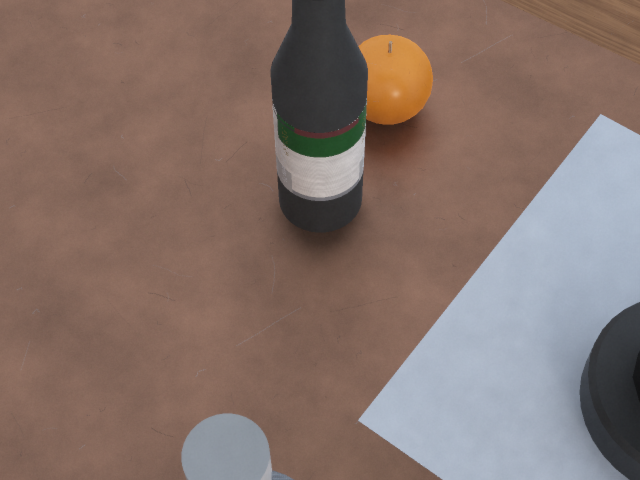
**Question:** What is the depth value of the spot at (258, 140)?
**Answer:** 81.9 centimetres.

**Question:** How far off is the spot at (289, 190) from whoever took this picture?
**Answer:** 74.6 centimetres.

**Question:** Verify: the spot at (7, 189) has smaller depth from the camera than the spot at (303, 469). True or false?
**Answer:** False.

**Question:** Please report the distance between the lens and the spot at (387, 65).
**Answer:** 77.9 centimetres.

**Question:** How much distance separates the camera from the spot at (601, 417)?
**Answer:** 66.6 centimetres.

**Question:** Estimate depth: the spot at (357, 142).
**Answer:** 70.7 centimetres.

**Question:** How far is the spot at (601, 417) from the spot at (387, 65)?
**Answer:** 28.6 centimetres.

**Question:** What is the true 3D distance from the spot at (357, 142) to the spot at (7, 189)?
**Answer:** 26.8 centimetres.

